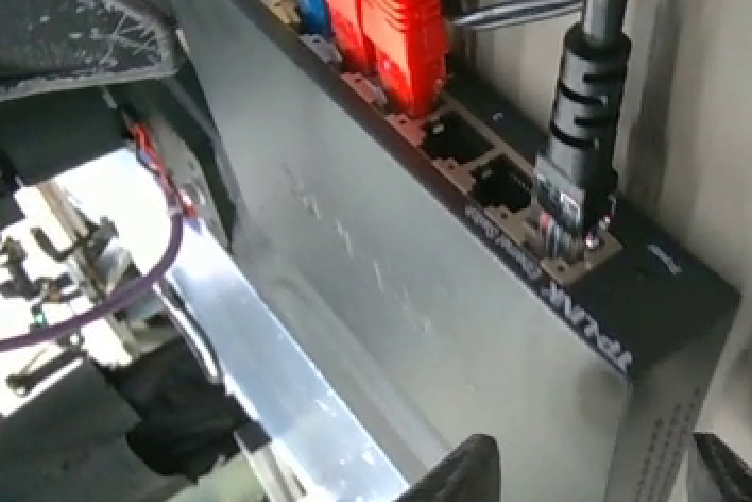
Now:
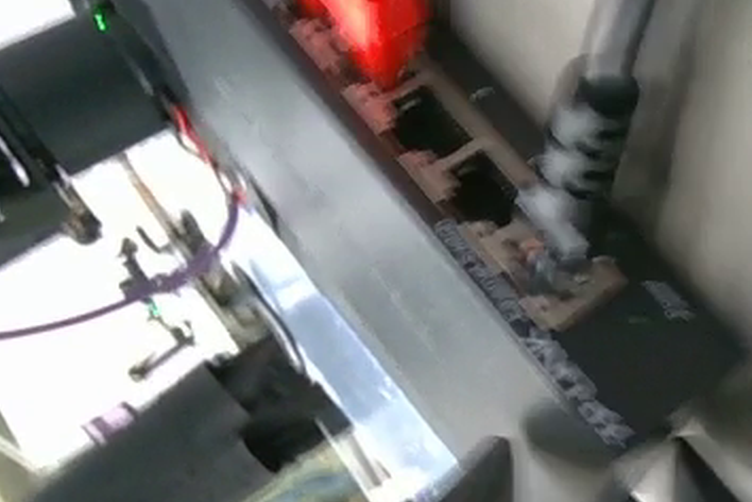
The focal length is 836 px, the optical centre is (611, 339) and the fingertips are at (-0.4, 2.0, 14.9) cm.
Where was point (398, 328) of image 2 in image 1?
[381, 317]
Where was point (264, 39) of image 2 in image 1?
[315, 82]
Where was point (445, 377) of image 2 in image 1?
[433, 354]
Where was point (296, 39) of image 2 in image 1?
[346, 81]
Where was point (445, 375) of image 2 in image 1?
[434, 351]
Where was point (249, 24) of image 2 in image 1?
[303, 73]
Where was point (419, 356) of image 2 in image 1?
[403, 338]
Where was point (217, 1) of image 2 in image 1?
[273, 60]
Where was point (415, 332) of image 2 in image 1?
[405, 315]
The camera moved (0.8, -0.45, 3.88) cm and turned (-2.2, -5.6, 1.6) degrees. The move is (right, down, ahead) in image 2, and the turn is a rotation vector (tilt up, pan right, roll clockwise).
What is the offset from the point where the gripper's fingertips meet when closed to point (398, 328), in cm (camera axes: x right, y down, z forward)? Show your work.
In image 1: (381, 317)
Lens distortion: small
With the camera's turn undone = (381, 317) rotated by (2.2, 5.6, -1.6) degrees = (466, 291)
Disparity in x = 466 - 398 = 68 px
Pixels from centre = 466 - 611 = -145 px
Depth = (focal length * move right - pixels from centre * move ahead) / disparity = (836 * 0.8 - (-145) * 3.88) / 68 = (668.8 - (-562.6)) / 68 = 1231.4 / 68 = 18.1 cm
Right of the camera = (x - centre x) * depth / focal length = (398 - 611) * 18.1 / 836 = -4.6 cm
Down from the camera = (y - centre y) * depth / focal length = (328 - 339) * 18.1 / 836 = -0.2 cm
Offset = (right, down, depth) - fingertips = (-4.6, -0.2, 18.1) - (-0.4, 2.0, 14.9) = (-4.2, -2.2, 3.2) cm
If I closed now, would that point be between the fingertips? no
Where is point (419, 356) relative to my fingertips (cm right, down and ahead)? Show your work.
In image 1: (403, 338)
Lens distortion: small
With the camera's turn undone = (403, 338) rotated by (2.2, 5.6, -1.6) degrees = (487, 311)
Disparity in x = 487 - 419 = 68 px
Pixels from centre = 487 - 611 = -124 px
Depth = (focal length * move right - pixels from centre * move ahead) / disparity = (836 * 0.8 - (-124) * 3.88) / 68 = (668.8 - (-481.12)) / 68 = 1149.92 / 68 = 16.9 cm
Right of the camera = (x - centre x) * depth / focal length = (419 - 611) * 16.9 / 836 = -3.9 cm
Down from the camera = (y - centre y) * depth / focal length = (356 - 339) * 16.9 / 836 = 0.3 cm
Offset = (right, down, depth) - fingertips = (-3.9, 0.3, 16.9) - (-0.4, 2.0, 14.9) = (-3.5, -1.7, 2.0) cm
If I closed now, would that point be between the fingertips? no
